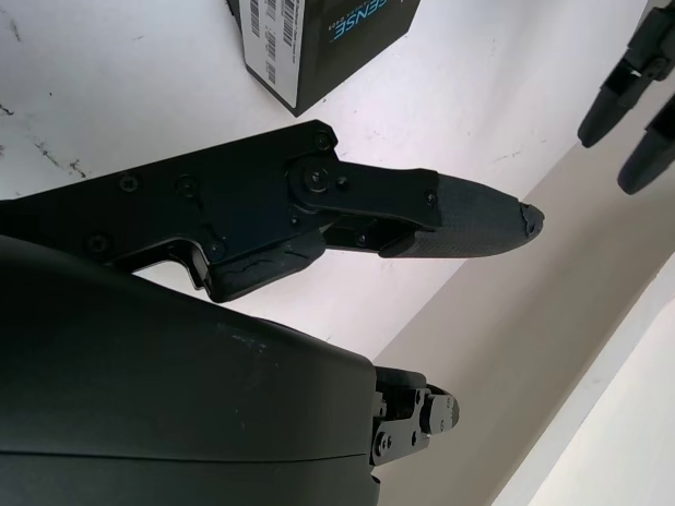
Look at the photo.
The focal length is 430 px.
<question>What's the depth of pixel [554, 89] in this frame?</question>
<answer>65.9 centimetres</answer>
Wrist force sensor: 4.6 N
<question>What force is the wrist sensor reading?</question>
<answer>The wrist sensor is reading 4.6 N.</answer>
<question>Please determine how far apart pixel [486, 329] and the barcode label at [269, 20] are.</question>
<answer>81.6 centimetres</answer>
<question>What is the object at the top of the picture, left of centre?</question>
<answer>A dark box with printed labels</answer>
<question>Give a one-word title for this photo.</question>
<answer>Robotics</answer>
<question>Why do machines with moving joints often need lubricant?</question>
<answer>Lubricant reduces friction and wear between the moving parts.</answer>
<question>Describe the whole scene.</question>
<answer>Black mechanical fingers with visible screws and joints reach across the view from the left, above a large smooth black casing. Behind them is a pale, scuffed surface with a dark printed box at the top, and more dark fingertips come in from the right edge.</answer>
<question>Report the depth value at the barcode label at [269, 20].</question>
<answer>18.9 centimetres</answer>
